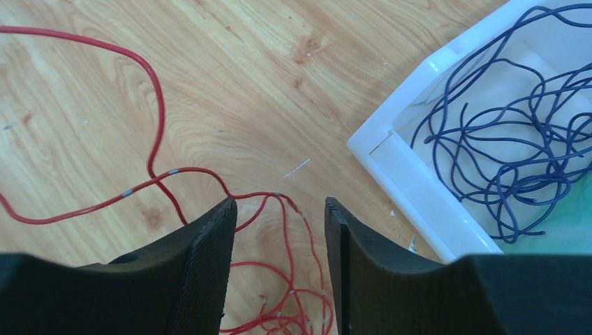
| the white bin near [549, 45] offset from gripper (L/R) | right by 18 centimetres |
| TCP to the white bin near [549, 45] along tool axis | 11 centimetres |
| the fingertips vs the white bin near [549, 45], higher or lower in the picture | lower |
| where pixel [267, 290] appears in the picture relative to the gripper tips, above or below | below |
